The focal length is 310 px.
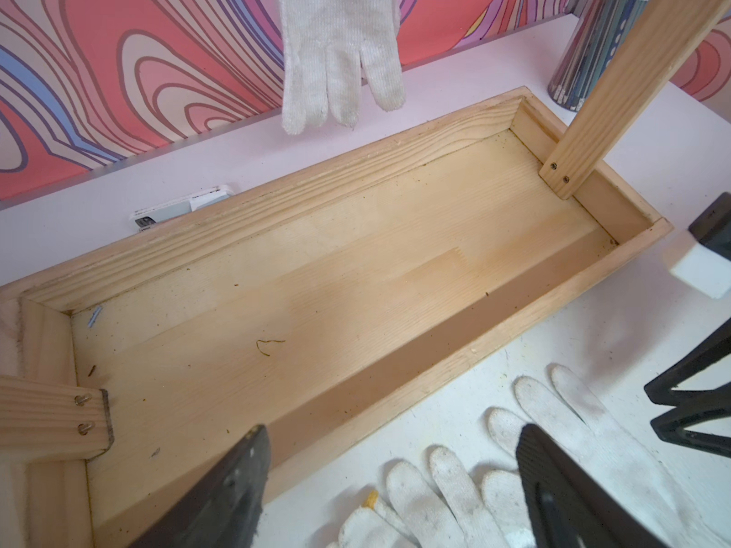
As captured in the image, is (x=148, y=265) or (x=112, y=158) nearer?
(x=148, y=265)

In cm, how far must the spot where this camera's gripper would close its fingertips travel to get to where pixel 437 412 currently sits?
19.2

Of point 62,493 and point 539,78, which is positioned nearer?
point 62,493

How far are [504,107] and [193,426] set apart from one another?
456mm

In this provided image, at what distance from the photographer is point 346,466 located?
254mm

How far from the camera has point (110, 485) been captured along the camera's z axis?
9.88 inches

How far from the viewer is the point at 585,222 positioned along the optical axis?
1.115ft

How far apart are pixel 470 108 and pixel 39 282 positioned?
44.4cm

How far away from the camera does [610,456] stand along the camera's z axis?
243mm

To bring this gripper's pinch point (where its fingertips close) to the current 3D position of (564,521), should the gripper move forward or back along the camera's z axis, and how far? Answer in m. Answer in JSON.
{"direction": "back", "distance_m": 0.025}

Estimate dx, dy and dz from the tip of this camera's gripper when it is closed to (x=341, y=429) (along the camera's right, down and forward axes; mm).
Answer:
(-26, 53, 122)

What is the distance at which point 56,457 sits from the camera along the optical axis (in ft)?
0.752

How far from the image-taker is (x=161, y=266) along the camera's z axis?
1.039 feet

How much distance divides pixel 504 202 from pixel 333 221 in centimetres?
20.5

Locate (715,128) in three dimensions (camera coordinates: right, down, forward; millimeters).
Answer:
(526, -206, 406)

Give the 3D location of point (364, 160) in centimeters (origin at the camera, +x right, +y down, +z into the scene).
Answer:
(0.0, -11.6, 33.3)

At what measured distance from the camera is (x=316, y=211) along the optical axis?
1.173 ft

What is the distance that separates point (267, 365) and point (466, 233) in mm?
242

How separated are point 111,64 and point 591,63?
58.0cm

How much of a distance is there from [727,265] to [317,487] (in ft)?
0.996

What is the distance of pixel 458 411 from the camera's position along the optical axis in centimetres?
26.6

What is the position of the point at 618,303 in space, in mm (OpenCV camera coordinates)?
(270, 30, 301)

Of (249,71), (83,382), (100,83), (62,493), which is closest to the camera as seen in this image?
(62,493)

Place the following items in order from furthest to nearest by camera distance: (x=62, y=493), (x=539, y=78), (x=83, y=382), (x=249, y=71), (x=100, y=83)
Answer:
(x=539, y=78) > (x=249, y=71) > (x=100, y=83) > (x=83, y=382) > (x=62, y=493)

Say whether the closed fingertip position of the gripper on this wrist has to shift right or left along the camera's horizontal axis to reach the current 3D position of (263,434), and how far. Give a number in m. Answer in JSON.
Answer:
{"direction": "left", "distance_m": 0.040}

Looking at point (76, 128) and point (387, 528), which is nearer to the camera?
point (387, 528)

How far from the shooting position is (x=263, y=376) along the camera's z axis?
0.928 feet
